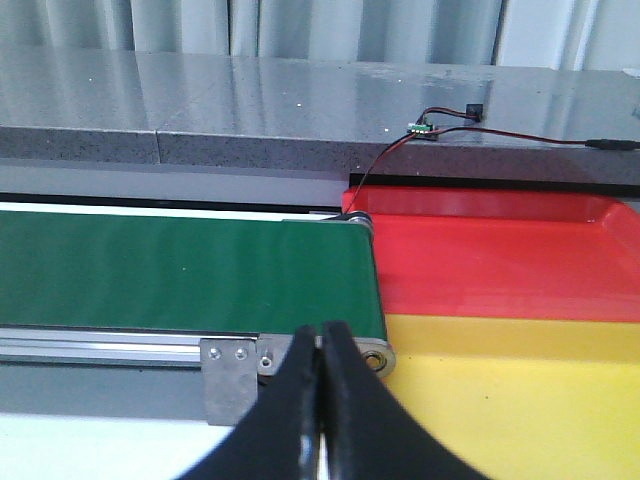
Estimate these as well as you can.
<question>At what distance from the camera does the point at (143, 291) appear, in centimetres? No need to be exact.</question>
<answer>33</answer>
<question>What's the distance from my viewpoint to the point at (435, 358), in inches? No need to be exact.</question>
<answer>15</answer>
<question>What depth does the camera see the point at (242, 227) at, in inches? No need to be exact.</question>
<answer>16</answer>
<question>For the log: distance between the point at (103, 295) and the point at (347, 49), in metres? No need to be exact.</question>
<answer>0.91</answer>
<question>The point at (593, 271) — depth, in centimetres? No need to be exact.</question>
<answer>50</answer>
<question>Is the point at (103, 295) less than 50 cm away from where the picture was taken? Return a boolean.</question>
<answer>true</answer>
